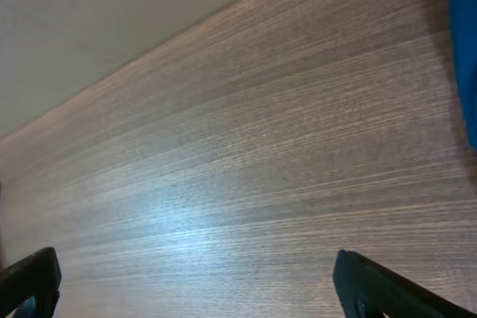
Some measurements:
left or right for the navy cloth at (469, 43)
Right.

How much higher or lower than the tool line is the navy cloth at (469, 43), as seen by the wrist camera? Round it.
6 cm up.

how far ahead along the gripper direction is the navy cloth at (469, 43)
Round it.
13 cm.

